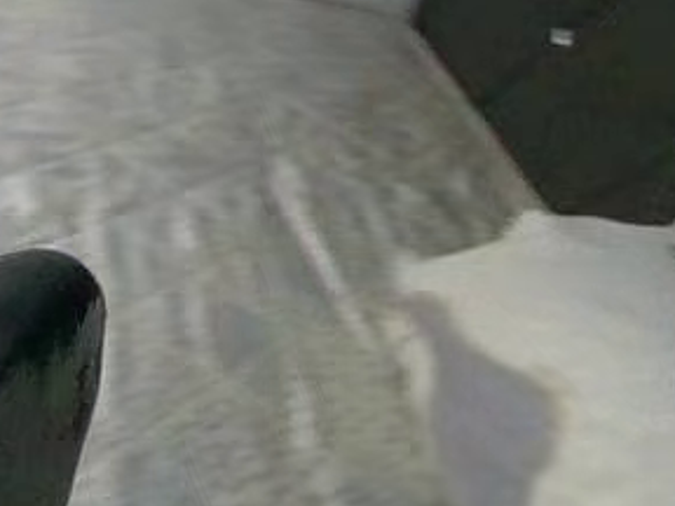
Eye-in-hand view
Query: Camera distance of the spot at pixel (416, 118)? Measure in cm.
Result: 117.9 centimetres
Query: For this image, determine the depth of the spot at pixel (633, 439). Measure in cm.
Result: 54.9 centimetres
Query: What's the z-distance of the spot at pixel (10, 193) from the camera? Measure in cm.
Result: 79.9 centimetres
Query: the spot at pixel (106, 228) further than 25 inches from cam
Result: Yep
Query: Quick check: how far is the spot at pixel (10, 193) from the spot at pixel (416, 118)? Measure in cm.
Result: 54.3 centimetres
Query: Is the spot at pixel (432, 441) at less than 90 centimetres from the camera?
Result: Yep
